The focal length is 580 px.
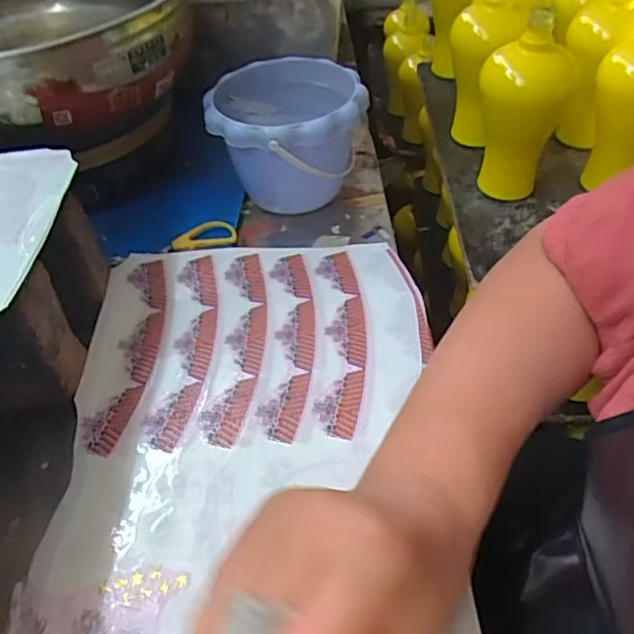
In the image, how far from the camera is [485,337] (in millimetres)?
324

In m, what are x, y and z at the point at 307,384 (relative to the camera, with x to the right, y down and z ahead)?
(-0.008, 0.053, 0.454)

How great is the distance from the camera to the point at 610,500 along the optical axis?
0.255 meters

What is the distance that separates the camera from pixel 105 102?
0.500m

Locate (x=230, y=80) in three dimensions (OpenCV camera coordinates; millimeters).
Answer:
(-89, -244, 594)

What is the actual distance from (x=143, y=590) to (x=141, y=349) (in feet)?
0.664

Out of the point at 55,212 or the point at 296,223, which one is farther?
the point at 296,223

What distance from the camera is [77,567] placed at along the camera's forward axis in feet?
1.212

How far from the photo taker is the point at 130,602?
349 millimetres

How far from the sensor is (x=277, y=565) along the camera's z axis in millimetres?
194

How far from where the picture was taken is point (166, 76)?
1.776ft

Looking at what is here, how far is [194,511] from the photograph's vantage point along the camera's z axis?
386mm

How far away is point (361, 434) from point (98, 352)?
235 mm

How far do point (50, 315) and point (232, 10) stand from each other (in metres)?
0.479

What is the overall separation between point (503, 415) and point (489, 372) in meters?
0.025

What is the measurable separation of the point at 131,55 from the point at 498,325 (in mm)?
392

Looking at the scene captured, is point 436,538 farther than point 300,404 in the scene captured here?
No

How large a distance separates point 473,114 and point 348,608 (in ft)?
2.552

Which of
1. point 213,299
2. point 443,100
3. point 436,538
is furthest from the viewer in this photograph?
point 443,100

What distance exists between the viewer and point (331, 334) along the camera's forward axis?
49.0 centimetres

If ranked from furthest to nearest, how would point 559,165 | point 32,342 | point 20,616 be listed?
point 559,165 → point 32,342 → point 20,616

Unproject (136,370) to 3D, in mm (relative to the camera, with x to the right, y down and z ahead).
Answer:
(-150, 44, 478)

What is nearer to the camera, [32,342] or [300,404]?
[32,342]
